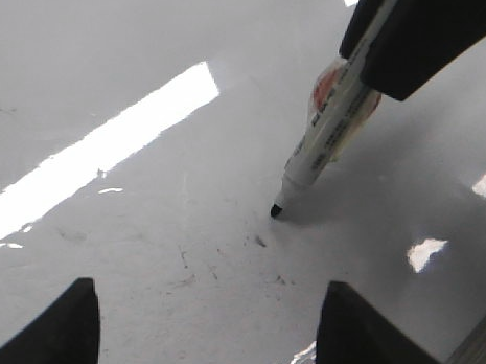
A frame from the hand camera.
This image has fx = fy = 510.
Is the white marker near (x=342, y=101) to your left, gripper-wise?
no

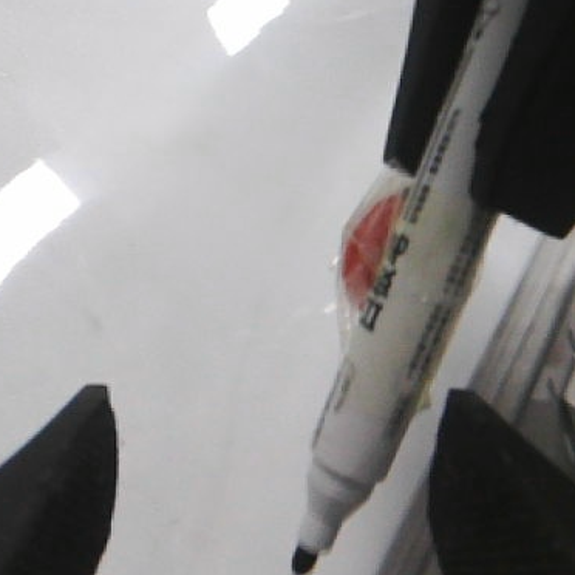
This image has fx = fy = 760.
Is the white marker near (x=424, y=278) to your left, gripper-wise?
no

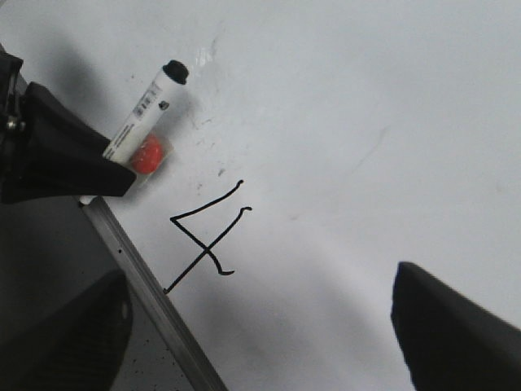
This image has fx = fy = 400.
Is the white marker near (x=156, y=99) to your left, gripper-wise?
yes

